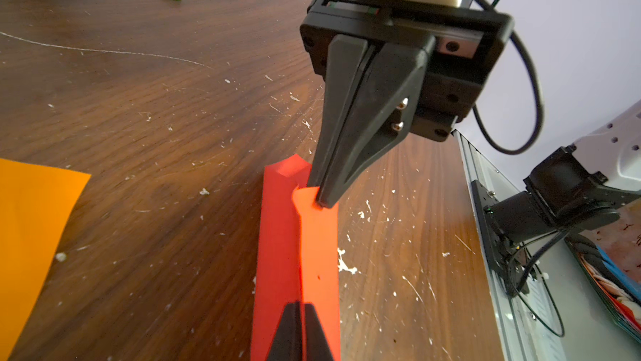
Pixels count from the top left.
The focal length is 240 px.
Relative to the TCP, is the paper at 12,200 off to the right? -> No.
if the hand moves 60 mm straight ahead, does it still fall short of the paper at 12,200 -> No.
wrist camera: gripper needs up or down to point at the paper at 12,200? -> up
